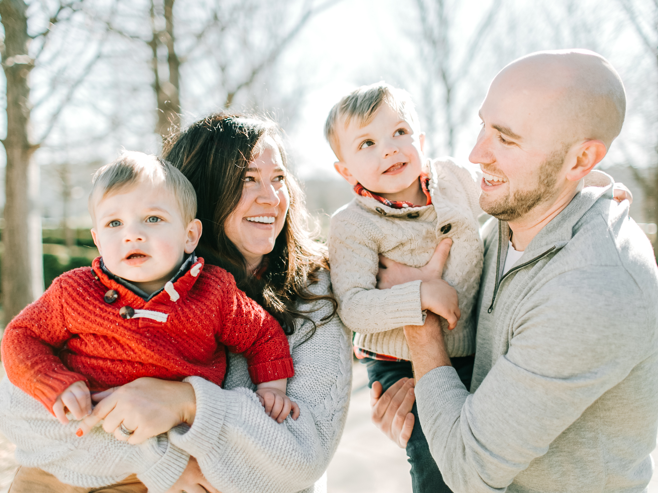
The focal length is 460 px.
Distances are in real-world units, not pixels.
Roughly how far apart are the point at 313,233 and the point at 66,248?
13361 mm

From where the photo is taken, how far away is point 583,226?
1.65 meters

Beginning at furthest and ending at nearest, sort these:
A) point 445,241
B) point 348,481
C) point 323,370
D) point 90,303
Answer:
point 348,481 → point 445,241 → point 323,370 → point 90,303

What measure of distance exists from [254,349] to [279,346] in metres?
0.10

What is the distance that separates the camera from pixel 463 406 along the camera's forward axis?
1646mm

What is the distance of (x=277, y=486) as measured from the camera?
64.6 inches

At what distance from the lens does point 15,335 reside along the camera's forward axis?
1.61 metres

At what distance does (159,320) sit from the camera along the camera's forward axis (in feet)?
5.37

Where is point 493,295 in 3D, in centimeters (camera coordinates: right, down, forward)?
(72, 22, 203)

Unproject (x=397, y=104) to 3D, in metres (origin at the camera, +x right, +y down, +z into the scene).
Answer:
(0.36, -0.75, 2.41)

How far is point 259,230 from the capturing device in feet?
7.08

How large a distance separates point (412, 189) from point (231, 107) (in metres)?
5.08

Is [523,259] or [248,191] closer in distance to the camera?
[523,259]

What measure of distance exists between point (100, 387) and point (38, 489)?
431 mm

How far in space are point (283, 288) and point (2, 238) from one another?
19.3 feet

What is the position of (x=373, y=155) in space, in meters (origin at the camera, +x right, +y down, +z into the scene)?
(0.23, -0.47, 2.37)

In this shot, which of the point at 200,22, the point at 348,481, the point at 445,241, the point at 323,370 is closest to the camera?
the point at 323,370

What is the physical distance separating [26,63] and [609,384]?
617cm

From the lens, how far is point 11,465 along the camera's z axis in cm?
379

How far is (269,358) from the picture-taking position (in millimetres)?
1875

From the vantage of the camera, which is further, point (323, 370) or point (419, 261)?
point (419, 261)

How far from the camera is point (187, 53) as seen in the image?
254 inches
